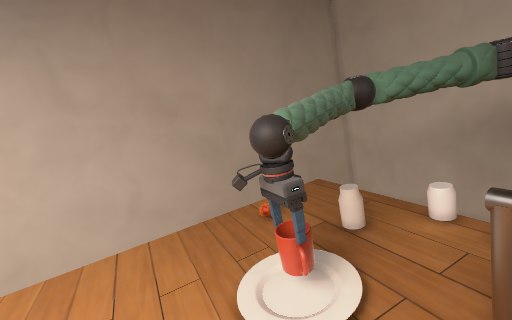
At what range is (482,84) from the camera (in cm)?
179.0

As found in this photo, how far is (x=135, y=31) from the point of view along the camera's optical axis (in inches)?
78.65

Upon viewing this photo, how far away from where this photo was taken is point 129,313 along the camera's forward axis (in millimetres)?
650

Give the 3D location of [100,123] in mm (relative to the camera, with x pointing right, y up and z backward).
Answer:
(-1143, 268, -1960)

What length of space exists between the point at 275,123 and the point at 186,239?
67.0cm

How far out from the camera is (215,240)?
36.56 inches

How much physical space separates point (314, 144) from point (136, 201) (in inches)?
70.49

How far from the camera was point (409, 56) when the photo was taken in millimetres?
2169

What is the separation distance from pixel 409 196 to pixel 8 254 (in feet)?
10.559

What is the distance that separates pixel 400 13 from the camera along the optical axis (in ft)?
7.023

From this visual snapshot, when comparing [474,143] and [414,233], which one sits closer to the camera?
[414,233]

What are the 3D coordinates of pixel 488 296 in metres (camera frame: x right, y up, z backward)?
(0.433, -0.254, -0.496)

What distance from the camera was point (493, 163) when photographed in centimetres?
185.5

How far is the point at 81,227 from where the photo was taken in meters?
1.975

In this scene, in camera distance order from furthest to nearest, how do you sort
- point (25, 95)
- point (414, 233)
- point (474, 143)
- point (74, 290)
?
point (474, 143) → point (25, 95) → point (74, 290) → point (414, 233)

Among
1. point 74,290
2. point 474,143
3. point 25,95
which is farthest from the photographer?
point 474,143

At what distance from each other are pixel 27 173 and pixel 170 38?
139.8cm

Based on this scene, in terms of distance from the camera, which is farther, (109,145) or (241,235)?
(109,145)

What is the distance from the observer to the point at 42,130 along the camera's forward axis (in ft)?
5.961

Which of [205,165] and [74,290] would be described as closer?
[74,290]

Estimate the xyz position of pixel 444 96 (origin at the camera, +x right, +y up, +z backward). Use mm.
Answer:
(1426, 480, -2017)

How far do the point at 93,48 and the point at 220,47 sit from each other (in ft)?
3.123

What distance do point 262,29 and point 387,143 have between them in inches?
62.92
